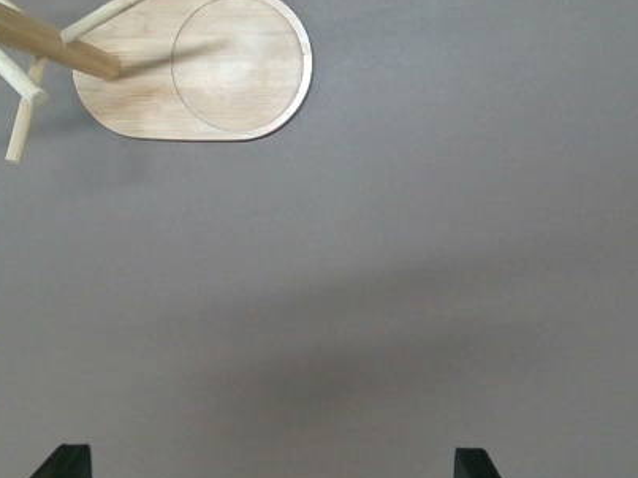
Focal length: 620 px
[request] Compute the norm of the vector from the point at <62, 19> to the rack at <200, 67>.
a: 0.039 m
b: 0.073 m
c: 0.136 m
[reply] c: 0.136 m
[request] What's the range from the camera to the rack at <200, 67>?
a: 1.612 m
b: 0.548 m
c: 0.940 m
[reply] b: 0.548 m
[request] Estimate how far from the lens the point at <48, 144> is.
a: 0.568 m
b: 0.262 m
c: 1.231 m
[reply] a: 0.568 m
